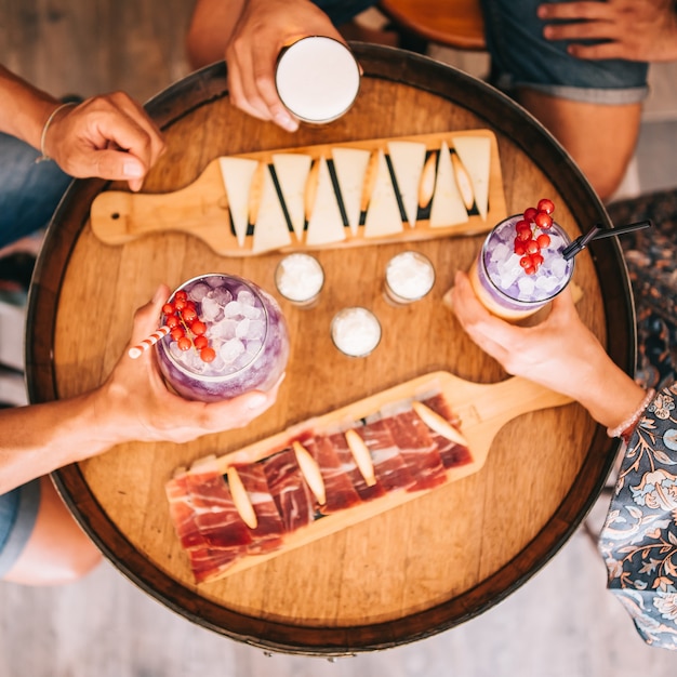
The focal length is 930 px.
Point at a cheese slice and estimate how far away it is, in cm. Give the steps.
Position in the image: (238, 190)
Endpoints: (236, 158), (241, 246)
Size in pixels = √((241 - 236)² + (246 - 158)²) = 88 px
Physical size ≈ 8.7 cm
Distance = focal length · physical size / size in pixels = 930 · 8.7 / 88 = 91.9 cm
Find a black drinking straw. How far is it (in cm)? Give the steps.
Position in the image: (599, 236)
Endpoints: (562, 250), (650, 220)
Size in pixels = √((650 - 562)² + (250 - 220)²) = 93 px
Physical size ≈ 7.6 cm
Distance = focal length · physical size / size in pixels = 930 · 7.6 / 93 = 76.0 cm
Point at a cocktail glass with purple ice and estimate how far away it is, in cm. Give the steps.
Position in the image: (227, 337)
Endpoints: (176, 392), (267, 293)
Size in pixels = √((267 - 176)² + (392 - 293)²) = 134 px
Physical size ≈ 11.0 cm
Distance = focal length · physical size / size in pixels = 930 · 11.0 / 134 = 76.3 cm
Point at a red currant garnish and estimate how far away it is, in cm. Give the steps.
Position in the image: (532, 235)
Endpoints: (525, 271), (542, 198)
Size in pixels = √((542 - 525)² + (271 - 198)²) = 75 px
Physical size ≈ 6.3 cm
Distance = focal length · physical size / size in pixels = 930 · 6.3 / 75 = 78.1 cm
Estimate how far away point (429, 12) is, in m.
1.190
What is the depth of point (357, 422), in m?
0.885
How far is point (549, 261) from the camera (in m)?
0.802
